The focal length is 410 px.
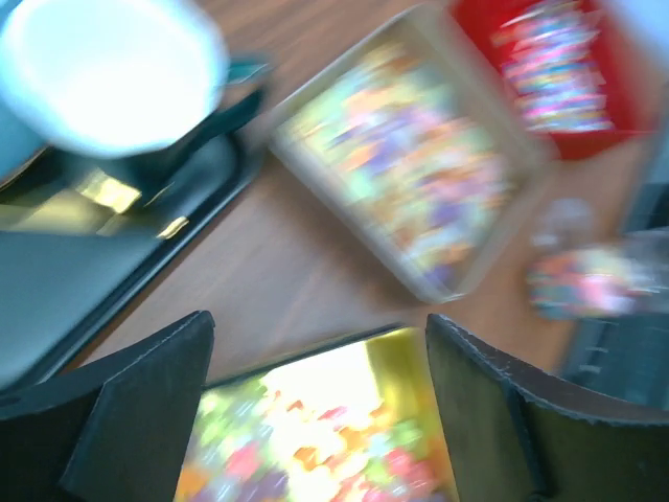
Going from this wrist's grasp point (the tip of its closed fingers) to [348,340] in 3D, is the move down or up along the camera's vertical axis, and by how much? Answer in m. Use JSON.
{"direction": "down", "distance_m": 0.035}

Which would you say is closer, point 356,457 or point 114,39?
point 114,39

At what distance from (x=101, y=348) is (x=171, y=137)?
0.482 ft

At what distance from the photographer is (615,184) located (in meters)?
0.479

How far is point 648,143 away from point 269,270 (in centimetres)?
53.0

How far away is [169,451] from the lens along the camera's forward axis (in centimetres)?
11.1

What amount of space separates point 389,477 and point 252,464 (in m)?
0.100

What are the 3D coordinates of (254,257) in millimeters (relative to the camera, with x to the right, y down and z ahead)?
(-63, 2, 295)

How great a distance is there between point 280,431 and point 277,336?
63 millimetres

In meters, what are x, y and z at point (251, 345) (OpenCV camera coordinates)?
(-0.062, 0.063, 0.281)

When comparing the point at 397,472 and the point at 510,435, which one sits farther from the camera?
the point at 397,472

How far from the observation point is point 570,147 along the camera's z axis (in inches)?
16.67

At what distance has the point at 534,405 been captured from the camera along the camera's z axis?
7.1 centimetres

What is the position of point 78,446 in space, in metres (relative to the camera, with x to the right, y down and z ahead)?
(-0.047, 0.034, 0.072)

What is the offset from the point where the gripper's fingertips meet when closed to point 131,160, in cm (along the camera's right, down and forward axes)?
(-8.9, -6.8, 3.8)

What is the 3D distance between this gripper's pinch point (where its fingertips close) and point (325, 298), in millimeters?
161

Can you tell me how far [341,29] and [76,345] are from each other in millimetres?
329

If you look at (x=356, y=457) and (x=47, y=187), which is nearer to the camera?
(x=47, y=187)

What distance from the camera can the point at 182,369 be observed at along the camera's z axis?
0.120 m

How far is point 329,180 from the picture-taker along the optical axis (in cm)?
31.9

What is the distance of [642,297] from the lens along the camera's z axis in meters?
0.319

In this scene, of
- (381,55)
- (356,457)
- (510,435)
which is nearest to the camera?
(510,435)

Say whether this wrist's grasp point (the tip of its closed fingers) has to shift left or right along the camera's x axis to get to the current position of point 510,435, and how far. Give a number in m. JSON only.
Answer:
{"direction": "right", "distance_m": 0.042}

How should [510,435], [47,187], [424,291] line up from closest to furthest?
[510,435] → [47,187] → [424,291]

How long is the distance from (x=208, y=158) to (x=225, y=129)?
42 mm

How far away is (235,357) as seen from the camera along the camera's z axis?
0.903 feet

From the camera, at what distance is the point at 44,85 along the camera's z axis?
0.536 ft
